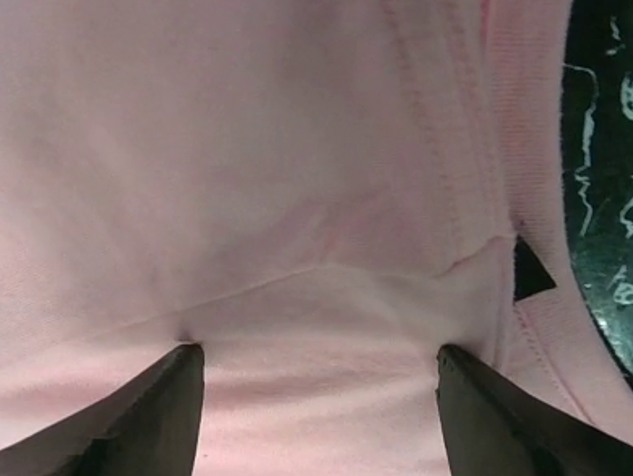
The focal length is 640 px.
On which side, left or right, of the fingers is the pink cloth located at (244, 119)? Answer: left
